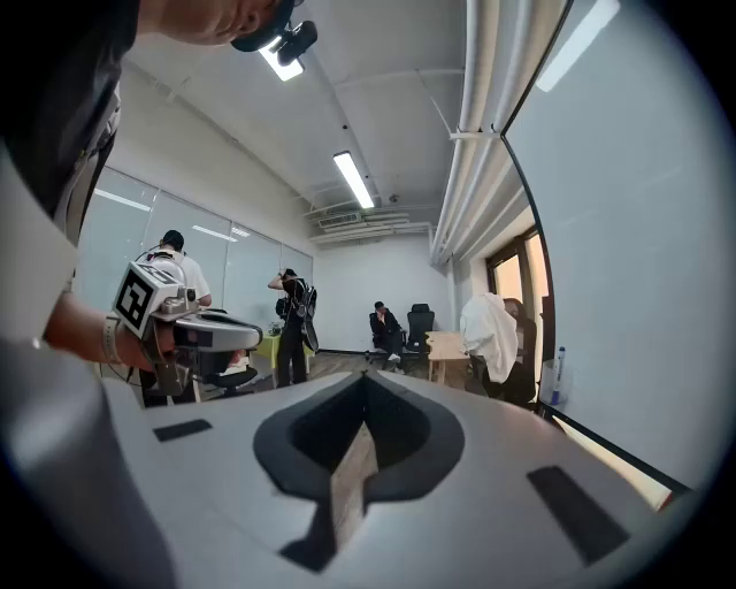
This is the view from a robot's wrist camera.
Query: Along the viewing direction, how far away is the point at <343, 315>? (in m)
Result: The depth is 3.80 meters.
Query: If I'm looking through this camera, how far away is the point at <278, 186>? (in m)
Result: I'd say 2.86 meters.
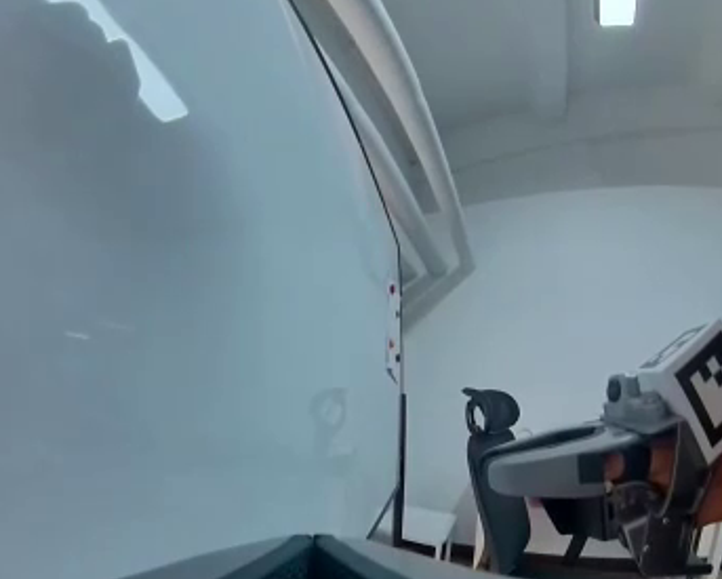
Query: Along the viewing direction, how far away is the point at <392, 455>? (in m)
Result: The depth is 0.88 meters.
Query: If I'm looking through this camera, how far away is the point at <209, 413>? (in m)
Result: I'd say 0.18 meters.
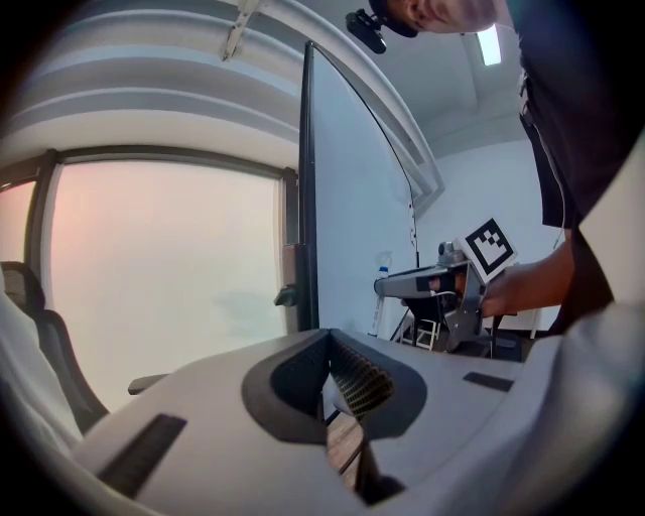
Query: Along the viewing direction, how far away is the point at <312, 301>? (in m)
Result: The depth is 0.17 meters.
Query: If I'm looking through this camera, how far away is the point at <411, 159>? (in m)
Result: I'd say 1.19 meters.
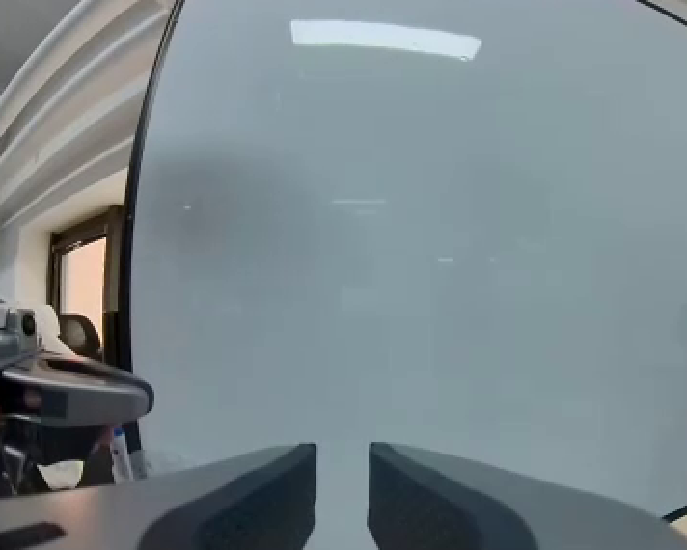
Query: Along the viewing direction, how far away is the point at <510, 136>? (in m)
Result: The depth is 0.28 meters.
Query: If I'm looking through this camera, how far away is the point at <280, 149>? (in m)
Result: I'd say 0.31 meters.
